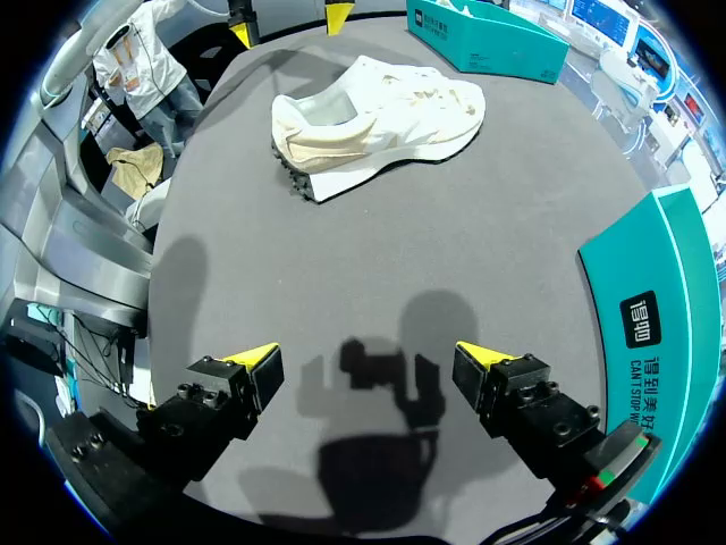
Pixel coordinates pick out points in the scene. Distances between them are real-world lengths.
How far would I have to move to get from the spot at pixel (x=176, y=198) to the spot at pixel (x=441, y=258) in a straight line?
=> It's about 0.437 metres.
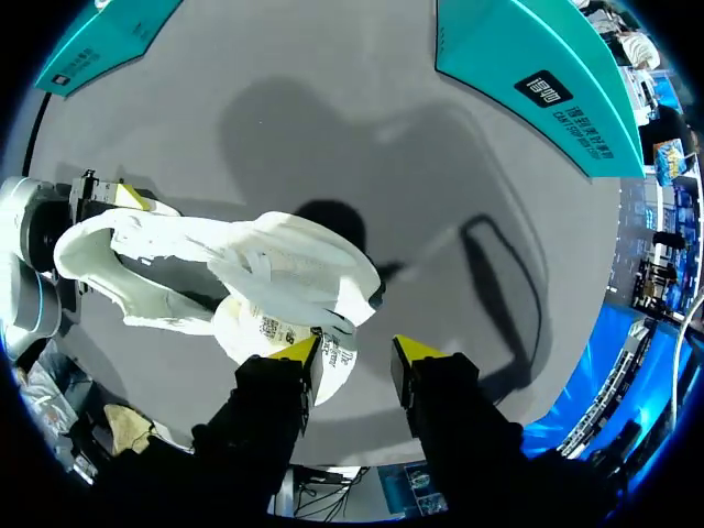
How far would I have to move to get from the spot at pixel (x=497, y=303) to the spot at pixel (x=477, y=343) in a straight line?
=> It's about 0.060 metres.
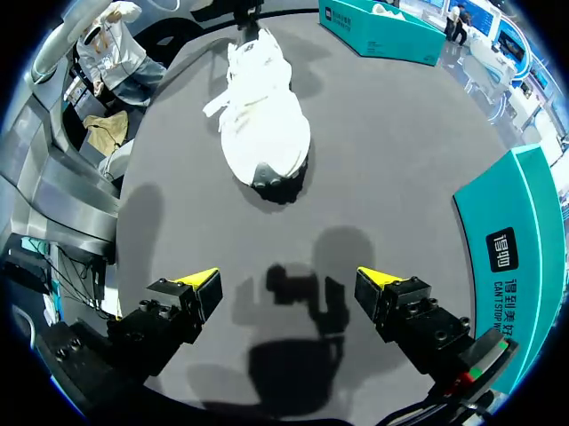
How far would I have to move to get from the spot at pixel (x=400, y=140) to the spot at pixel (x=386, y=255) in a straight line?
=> It's about 0.185 metres.
